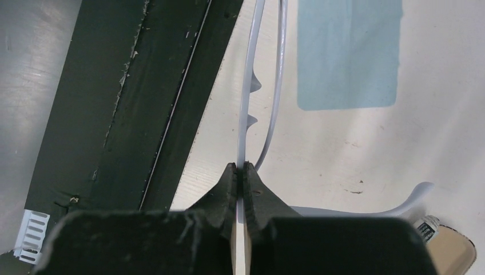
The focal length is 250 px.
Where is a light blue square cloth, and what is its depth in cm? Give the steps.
Pixel: (349, 51)
Endpoints: (297, 55), (398, 55)
Size in the image = 398 - 297 = 101 px
Actual size ~ 13.3 cm
Distance = focal length * actual size / size in the image = 250 * 13.3 / 101 = 32.9 cm
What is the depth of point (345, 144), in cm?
32.7
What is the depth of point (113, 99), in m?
0.290
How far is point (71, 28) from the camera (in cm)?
27.3
